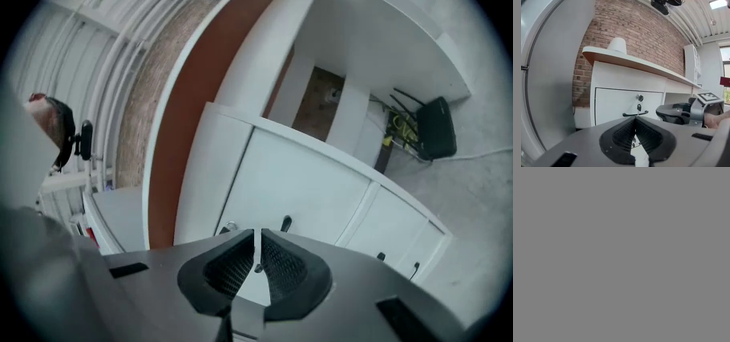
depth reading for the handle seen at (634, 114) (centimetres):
23.4
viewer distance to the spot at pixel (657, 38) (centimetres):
91.4
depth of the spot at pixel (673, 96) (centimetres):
64.7
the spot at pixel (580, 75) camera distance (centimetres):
61.7
